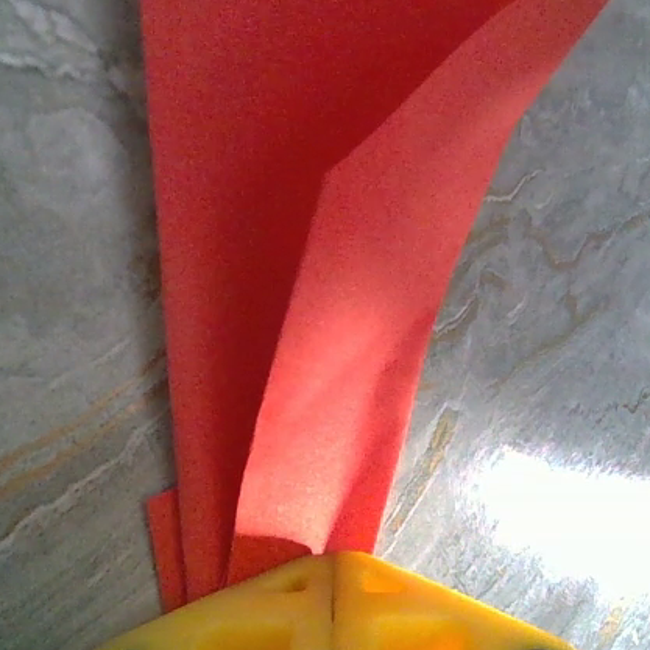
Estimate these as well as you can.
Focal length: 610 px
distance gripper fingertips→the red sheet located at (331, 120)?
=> 67 mm
